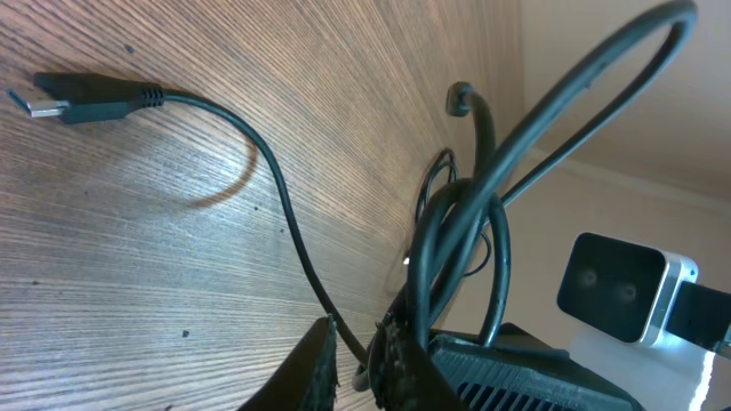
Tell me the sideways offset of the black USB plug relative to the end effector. Measured sideways from the fingers, the position of the black USB plug is 0.108 m left.
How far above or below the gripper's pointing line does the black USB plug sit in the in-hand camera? Seen from the wrist camera, the black USB plug sits off the gripper axis vertically, at 0.048 m up.
